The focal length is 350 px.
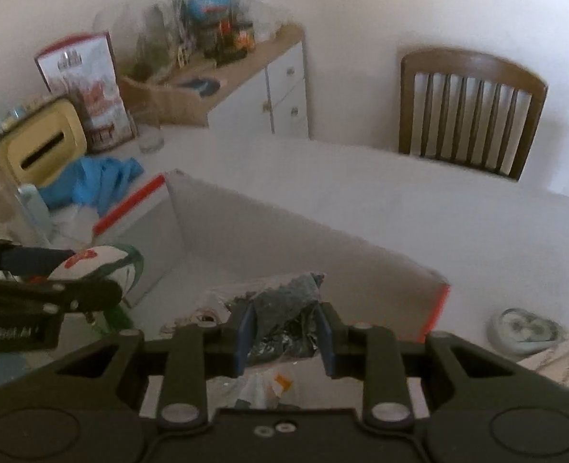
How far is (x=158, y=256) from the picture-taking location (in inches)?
12.92

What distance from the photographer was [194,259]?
0.344 metres

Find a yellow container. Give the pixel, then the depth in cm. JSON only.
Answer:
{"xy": [42, 144], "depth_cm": 43.0}

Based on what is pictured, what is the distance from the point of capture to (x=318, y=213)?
1.328 feet

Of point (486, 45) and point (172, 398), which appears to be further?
point (486, 45)

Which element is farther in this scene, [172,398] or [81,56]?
[81,56]

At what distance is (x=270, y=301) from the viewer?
4.93 inches

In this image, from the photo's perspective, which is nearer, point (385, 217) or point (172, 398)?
point (172, 398)

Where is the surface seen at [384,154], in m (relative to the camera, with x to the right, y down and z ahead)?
(0.141, -0.108, 0.480)

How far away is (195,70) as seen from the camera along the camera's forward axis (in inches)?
28.71

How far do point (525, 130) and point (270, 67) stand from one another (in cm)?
69.1

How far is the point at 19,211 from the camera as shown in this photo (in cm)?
27.1

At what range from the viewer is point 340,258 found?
237 mm

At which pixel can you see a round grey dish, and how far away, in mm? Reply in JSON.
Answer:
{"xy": [526, 328], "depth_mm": 245}

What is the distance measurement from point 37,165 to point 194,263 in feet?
1.054

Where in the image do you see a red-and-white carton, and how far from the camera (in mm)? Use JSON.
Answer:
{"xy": [86, 87], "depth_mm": 471}

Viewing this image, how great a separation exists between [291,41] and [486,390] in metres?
0.985

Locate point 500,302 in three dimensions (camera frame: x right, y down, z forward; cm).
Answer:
(20.2, 6.8, 28.5)

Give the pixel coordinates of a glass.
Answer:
[150,132]

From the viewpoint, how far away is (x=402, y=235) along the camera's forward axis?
0.371 metres

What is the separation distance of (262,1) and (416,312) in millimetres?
986
